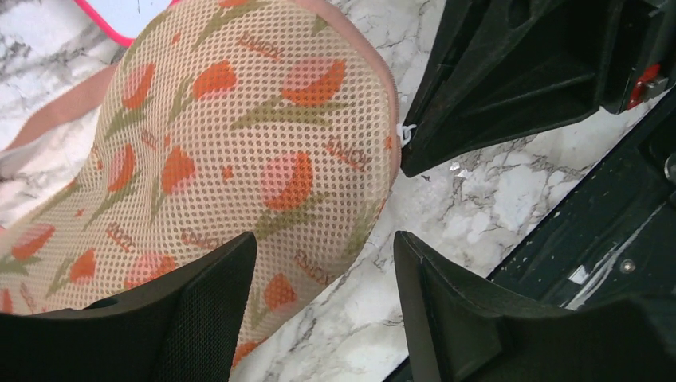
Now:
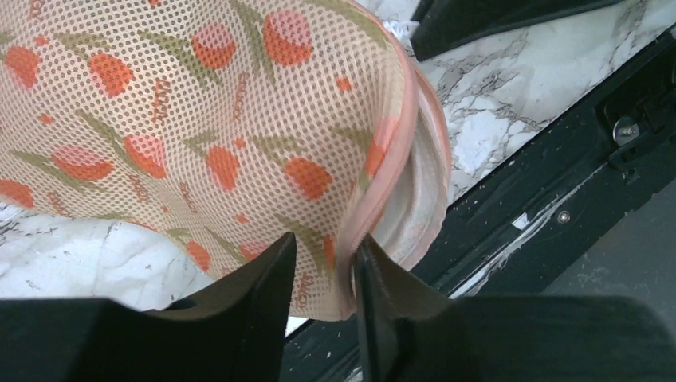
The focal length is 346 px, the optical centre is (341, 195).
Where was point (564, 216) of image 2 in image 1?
[628, 265]
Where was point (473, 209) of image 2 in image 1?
[524, 267]
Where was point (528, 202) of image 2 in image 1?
[583, 254]
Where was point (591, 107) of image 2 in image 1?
[634, 148]
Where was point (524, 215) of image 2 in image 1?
[581, 268]
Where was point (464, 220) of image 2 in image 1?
[515, 280]
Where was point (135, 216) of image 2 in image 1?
hidden
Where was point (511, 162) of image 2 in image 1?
[556, 214]
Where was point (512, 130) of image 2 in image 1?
[551, 181]
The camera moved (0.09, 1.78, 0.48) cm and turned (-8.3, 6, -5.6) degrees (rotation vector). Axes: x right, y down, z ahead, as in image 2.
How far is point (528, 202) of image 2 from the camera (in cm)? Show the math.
Same point in image 1: (583, 254)
Lens distortion: small
Corrected for the turn = (583, 254) rotated by (8.3, -6, 5.6) degrees = (525, 221)
Parallax in y = 221 - 202 = 19 px
Pixels from centre = 221 - 195 = 26 px
Depth = (focal length × move down - pixels from centre × move ahead) / parallax = (346 × 1.78 - 26 × 0.48) / 19 = (615.88 - 12.48) / 19 = 603.4 / 19 = 31.8 cm
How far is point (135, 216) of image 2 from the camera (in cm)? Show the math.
Same point in image 1: hidden, so can't triangulate
Depth by eye ≈ 20.5 cm
